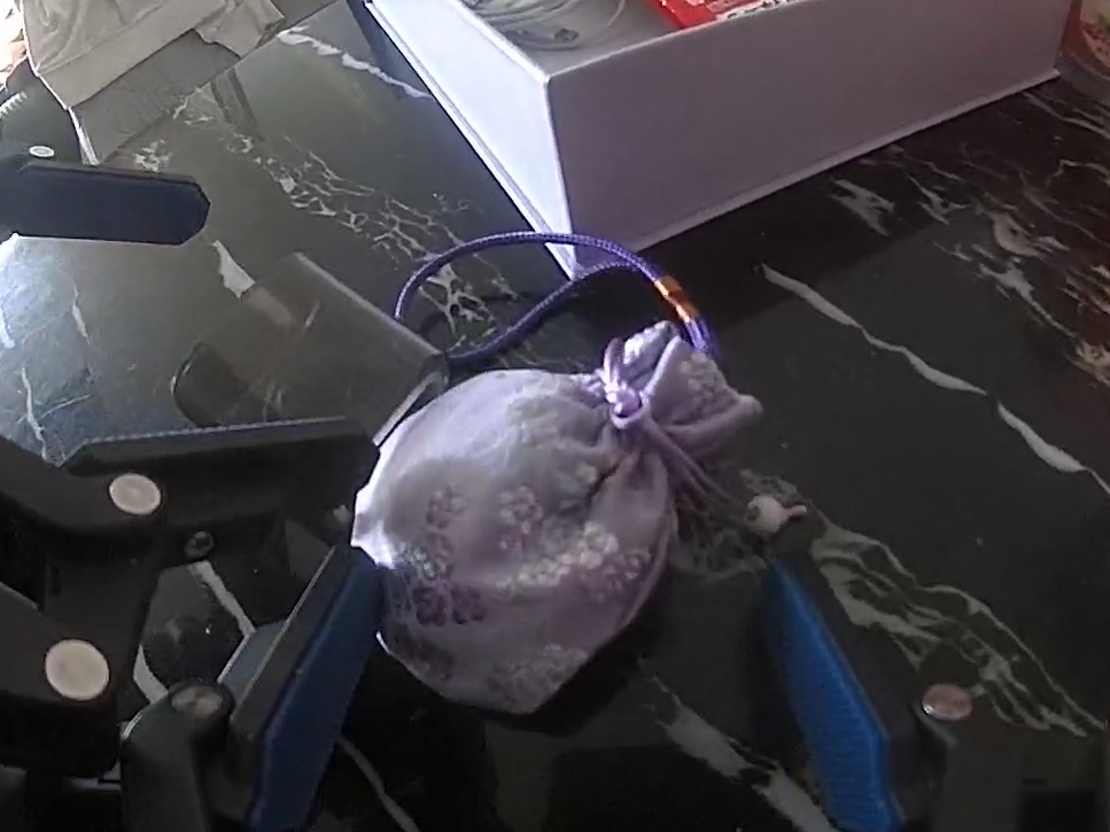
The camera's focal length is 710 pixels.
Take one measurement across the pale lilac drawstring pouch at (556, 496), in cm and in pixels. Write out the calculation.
Physical size ~ 5.2 cm
Edge pixels: (455, 387), (650, 596)
Size in pixels = sqrt((650 - 455)**2 + (596 - 387)**2) = 286 px
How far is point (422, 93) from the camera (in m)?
0.258
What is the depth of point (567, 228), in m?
0.178
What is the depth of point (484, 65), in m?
0.174
